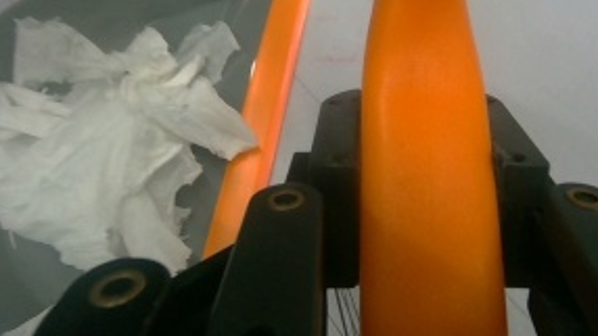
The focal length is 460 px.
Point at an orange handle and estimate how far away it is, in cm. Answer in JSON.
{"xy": [433, 307], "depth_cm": 6.8}
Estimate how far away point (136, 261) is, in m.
0.062
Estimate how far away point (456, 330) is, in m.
0.067
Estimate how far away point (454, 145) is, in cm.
7.8
